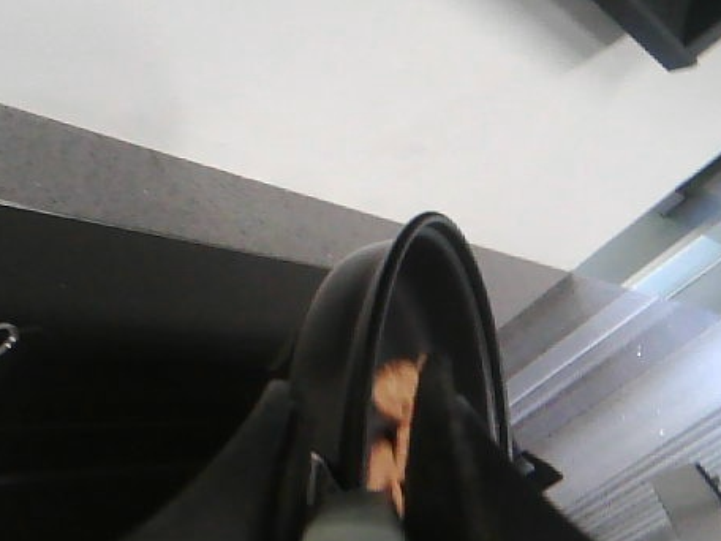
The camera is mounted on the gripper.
Answer this for the image: the point at column 286, row 121 closer to the camera than the meat at column 397, row 415?
A. No B. Yes
A.

I need to know: is the point at column 288, row 125 over 100 centimeters from the camera?
A. No B. Yes
A.

Measured from the camera, is the pan at column 403, row 326 farther than the point at column 217, row 380?
A. Yes B. No
B.

Range to the point at column 181, row 484?
A. 69.1 centimeters B. 42.7 centimeters
B.

For this image, determine the depth of the point at column 517, row 71.
A. 72.8 centimeters B. 48.8 centimeters
A.

depth from camera for the point at column 163, row 429
A. 44.5 centimeters B. 21.6 centimeters
A.

